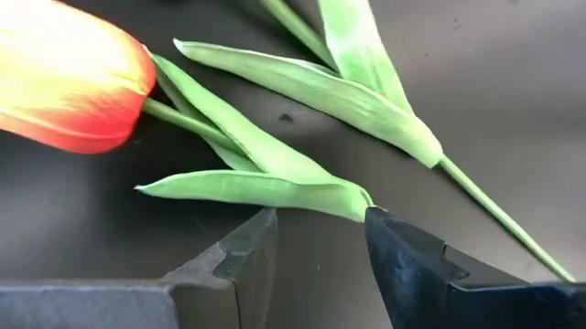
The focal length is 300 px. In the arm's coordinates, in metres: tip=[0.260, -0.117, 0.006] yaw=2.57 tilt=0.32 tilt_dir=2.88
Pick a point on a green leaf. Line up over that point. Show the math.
Green leaf: pixel (336, 96)
Where the gripper would land: (315, 211)
Offset right in the image ≈ 0.009 m
Offset up in the image ≈ 0.044 m
Image right, in the arm's axes = (cos(yaw), sin(yaw)) = (cos(2.57), sin(2.57)) = (-0.841, 0.541)
Image up, in the arm's axes = (-sin(yaw), cos(yaw)) = (-0.541, -0.841)
Move = offset right · image right + offset up · image up = 0.009 · (-0.841, 0.541) + 0.044 · (-0.541, -0.841) = (-0.031, -0.032) m
New position = tip + move = (0.260, -0.117) + (-0.031, -0.032) = (0.229, -0.149) m
Length of the move = √((-0.031)² + (-0.032)²) = 0.045 m
Lined up to begin with (within 0.02 m)? 0.045 ≥ 0.02, so no
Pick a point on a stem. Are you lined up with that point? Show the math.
Stem: pixel (515, 229)
Where the gripper would land: (315, 211)
Offset right in the image ≈ 0.124 m
Offset up in the image ≈ -0.031 m
Image right, in the arm's axes = (cos(yaw), sin(yaw)) = (cos(2.57), sin(2.57)) = (-0.841, 0.541)
Image up, in the arm's axes = (-sin(yaw), cos(yaw)) = (-0.541, -0.841)
Move = offset right · image right + offset up · image up = 0.124 · (-0.841, 0.541) + (-0.031) · (-0.541, -0.841) = (-0.088, 0.093) m
New position = tip + move = (0.260, -0.117) + (-0.088, 0.093) = (0.172, -0.024) m
Length of the move = √((-0.088)² + 0.093²) = 0.128 m
Lined up (within 0.02 m)? 0.128 ≥ 0.02, so no
